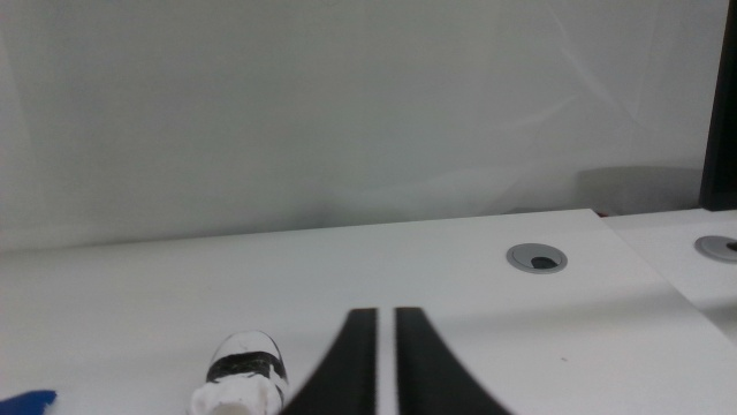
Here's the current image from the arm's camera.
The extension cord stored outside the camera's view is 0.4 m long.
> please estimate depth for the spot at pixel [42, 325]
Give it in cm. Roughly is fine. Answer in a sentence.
The image puts the spot at pixel [42, 325] at a depth of 45 centimeters.
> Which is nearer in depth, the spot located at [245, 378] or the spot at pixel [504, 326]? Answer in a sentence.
When the spot located at [245, 378] and the spot at pixel [504, 326] are compared by distance to the camera, the closer is the spot located at [245, 378].
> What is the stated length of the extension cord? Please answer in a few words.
0.4 m
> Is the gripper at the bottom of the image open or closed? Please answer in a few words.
Closed, or nearly so
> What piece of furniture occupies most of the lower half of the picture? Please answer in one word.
Table
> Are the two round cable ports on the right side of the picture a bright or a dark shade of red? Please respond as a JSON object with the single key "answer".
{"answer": "The two round cable ports are not red; they are grey."}
